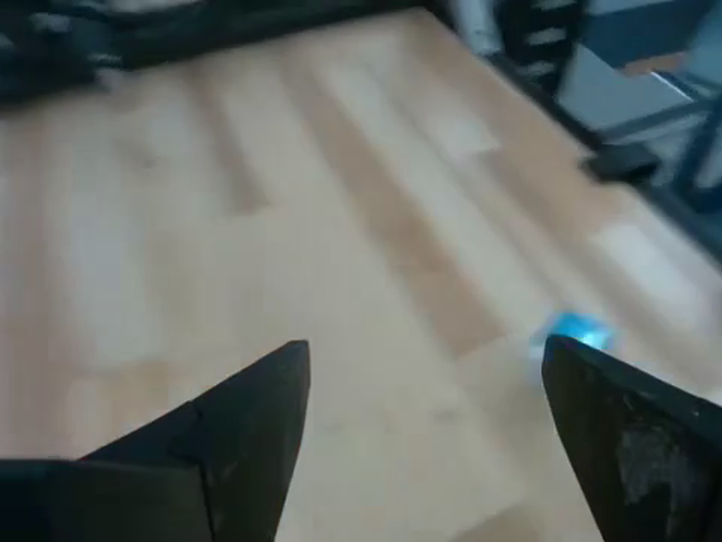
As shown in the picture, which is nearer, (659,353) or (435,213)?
(659,353)

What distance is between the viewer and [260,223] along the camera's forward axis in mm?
328

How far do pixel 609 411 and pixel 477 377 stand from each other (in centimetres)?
17.7

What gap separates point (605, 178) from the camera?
0.336 meters

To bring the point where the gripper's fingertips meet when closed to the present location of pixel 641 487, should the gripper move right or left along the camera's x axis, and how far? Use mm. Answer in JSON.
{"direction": "right", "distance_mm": 26}

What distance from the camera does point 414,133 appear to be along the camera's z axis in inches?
15.07

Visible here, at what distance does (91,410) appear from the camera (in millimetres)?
251

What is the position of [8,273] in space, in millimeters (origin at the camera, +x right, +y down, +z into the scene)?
(-217, 1, 311)

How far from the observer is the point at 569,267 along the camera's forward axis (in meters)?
0.293

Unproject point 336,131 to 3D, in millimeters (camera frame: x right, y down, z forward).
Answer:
(-19, -110, 388)

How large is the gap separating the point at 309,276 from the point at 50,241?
174 millimetres

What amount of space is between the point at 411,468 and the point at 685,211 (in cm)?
25.0

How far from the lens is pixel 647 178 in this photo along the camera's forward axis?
33.8 cm

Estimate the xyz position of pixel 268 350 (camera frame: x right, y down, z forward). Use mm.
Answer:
(-50, 43, 268)

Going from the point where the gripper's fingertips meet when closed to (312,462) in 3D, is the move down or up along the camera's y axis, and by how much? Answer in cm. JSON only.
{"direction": "down", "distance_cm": 7.0}

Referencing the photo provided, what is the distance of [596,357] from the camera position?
3.56 inches

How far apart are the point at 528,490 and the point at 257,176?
0.873 feet

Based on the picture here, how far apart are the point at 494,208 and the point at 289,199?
0.461 ft

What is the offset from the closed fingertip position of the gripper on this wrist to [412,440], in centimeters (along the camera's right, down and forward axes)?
(0.9, 6.1, 12.4)

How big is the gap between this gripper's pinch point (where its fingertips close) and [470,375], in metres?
0.153

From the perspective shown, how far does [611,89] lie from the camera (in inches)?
68.06

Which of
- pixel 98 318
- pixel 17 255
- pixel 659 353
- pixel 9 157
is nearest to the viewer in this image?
pixel 659 353

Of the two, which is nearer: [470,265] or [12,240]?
[470,265]

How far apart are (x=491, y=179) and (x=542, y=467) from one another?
0.657ft

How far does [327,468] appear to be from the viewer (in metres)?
0.227

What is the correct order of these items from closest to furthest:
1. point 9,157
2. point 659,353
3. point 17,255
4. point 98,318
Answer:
point 659,353
point 98,318
point 17,255
point 9,157

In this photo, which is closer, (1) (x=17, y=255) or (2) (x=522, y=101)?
(1) (x=17, y=255)
